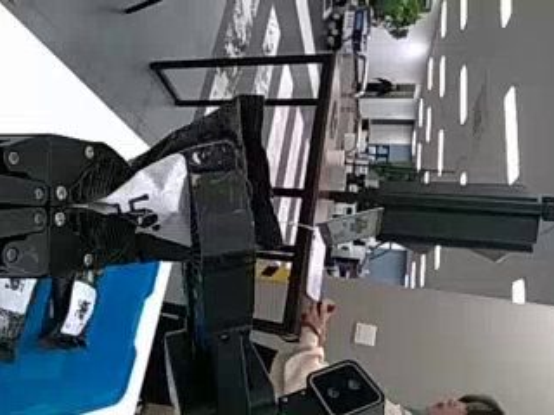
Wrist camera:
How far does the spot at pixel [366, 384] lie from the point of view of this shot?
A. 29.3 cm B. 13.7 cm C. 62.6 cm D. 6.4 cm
A. 29.3 cm
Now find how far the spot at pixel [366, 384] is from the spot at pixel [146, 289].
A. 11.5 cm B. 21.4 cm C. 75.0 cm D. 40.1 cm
D. 40.1 cm
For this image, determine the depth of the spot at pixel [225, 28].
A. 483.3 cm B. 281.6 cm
B. 281.6 cm
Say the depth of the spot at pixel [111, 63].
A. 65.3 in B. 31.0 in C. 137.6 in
A. 65.3 in
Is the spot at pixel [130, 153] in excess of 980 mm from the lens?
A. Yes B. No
B. No
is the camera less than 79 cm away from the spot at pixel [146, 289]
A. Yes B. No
A. Yes
